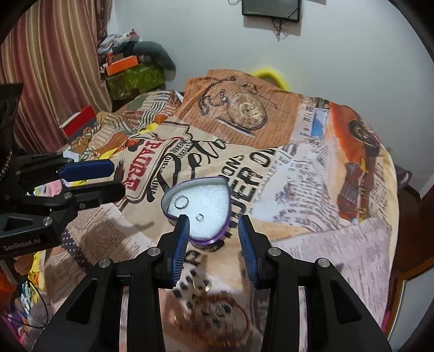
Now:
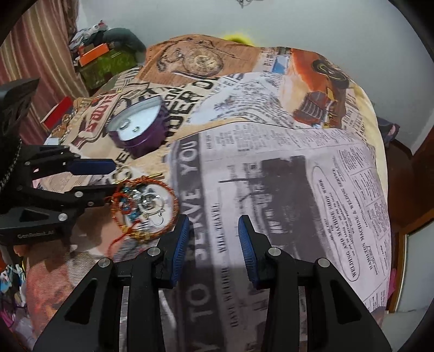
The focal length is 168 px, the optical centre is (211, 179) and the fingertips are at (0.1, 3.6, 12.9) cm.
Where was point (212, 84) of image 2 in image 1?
[269, 160]
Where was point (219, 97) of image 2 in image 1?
[278, 182]
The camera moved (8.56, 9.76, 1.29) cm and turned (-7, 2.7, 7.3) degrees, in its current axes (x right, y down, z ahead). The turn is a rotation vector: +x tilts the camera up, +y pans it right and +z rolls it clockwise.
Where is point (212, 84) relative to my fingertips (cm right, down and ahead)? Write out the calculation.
Match in image 1: (269, 160)
Lens distortion: too large to triangulate
Depth ~ 28.4 cm
Right of the camera ~ 0.2 cm
Down from the camera ~ -18.1 cm
Offset = (right, down, depth) - fingertips = (0.2, -18.1, 28.4) - (0.1, 3.6, 12.9) = (0.1, -21.7, 15.5) cm
Between the fingers? no
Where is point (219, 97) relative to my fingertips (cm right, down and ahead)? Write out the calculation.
Match in image 1: (278, 182)
Lens distortion: too large to triangulate
Depth ~ 26.2 cm
Right of the camera ~ 1.4 cm
Down from the camera ~ -13.9 cm
Offset = (right, down, depth) - fingertips = (1.4, -13.9, 26.2) - (0.1, 3.6, 12.9) = (1.3, -17.5, 13.3) cm
Between the fingers? no
